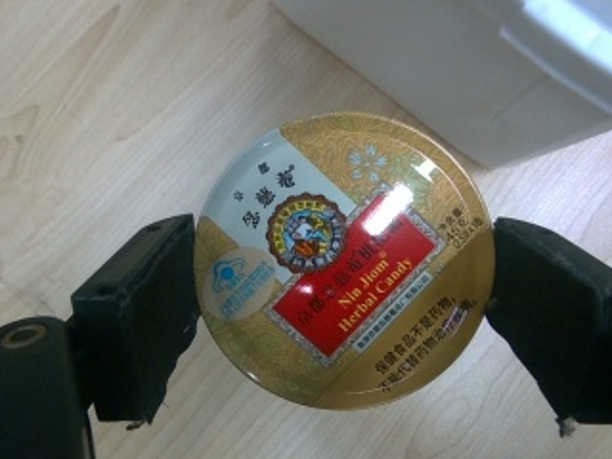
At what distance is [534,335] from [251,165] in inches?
2.61

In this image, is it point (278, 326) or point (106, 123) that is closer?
point (278, 326)

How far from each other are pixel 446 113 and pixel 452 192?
10.3 centimetres

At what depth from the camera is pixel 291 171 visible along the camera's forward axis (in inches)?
3.42

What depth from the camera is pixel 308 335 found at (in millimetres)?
89

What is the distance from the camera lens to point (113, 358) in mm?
67

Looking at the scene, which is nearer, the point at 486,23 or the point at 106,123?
the point at 486,23

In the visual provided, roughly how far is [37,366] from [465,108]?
15.7 cm

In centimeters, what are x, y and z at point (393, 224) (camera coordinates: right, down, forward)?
(1.8, -0.1, 8.7)

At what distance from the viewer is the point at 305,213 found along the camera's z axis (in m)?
0.087

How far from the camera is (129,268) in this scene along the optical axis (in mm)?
73

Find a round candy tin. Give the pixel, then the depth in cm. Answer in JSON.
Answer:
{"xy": [345, 262], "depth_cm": 8.7}

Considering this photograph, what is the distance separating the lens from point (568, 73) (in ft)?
0.297

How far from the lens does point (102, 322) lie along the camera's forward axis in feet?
0.215

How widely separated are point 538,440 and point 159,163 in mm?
240

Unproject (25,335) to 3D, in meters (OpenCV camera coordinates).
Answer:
(-0.044, 0.017, 0.064)

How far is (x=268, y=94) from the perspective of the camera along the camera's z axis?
0.220 metres

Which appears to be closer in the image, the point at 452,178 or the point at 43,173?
the point at 452,178
